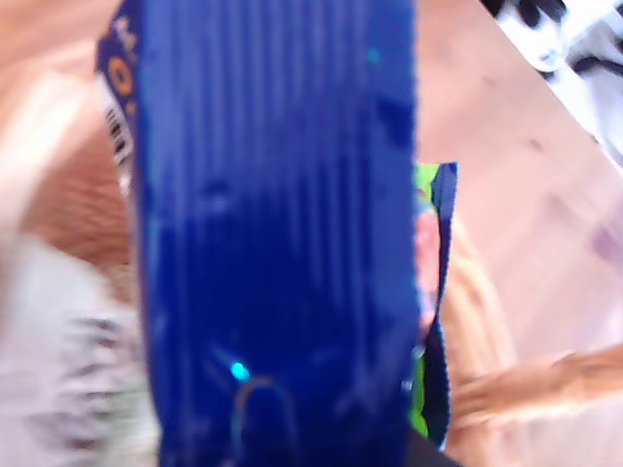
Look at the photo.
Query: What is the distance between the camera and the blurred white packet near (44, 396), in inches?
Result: 6.4
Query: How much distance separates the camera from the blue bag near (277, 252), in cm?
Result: 6.6
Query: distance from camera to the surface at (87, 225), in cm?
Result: 24.2
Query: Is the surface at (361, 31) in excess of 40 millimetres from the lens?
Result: Yes
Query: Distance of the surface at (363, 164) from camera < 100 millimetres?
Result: Yes
